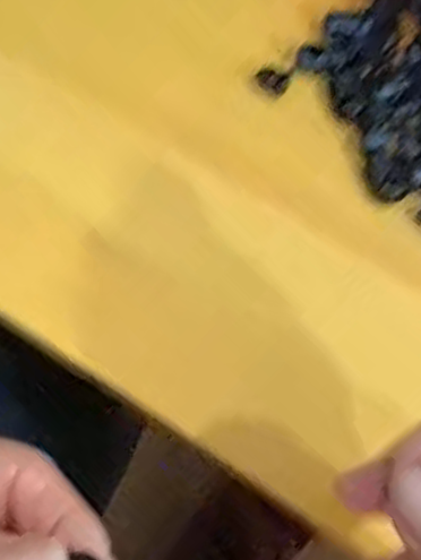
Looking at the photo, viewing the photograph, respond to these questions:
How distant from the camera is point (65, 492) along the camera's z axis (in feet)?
0.71

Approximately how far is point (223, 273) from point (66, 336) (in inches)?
2.68

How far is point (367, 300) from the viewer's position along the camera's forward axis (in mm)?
335

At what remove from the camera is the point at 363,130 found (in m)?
0.35

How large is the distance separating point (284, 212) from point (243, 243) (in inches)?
0.85

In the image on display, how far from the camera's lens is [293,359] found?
0.33 meters

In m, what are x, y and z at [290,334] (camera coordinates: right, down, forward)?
(0.031, 0.021, 0.330)

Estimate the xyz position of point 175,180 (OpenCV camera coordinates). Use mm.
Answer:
(-15, -41, 345)

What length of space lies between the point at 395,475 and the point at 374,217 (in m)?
0.14

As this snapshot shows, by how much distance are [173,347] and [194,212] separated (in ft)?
0.19

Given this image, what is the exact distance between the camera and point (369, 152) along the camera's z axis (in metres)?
0.35

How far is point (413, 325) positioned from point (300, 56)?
126 mm

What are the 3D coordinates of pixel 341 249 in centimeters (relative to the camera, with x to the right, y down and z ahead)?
(5.2, -1.2, 33.9)

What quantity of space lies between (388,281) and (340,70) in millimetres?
94

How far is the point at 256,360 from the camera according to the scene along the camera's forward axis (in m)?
0.33

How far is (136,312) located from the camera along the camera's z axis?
1.078 feet

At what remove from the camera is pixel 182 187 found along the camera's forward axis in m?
0.34

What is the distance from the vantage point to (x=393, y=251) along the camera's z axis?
1.118ft
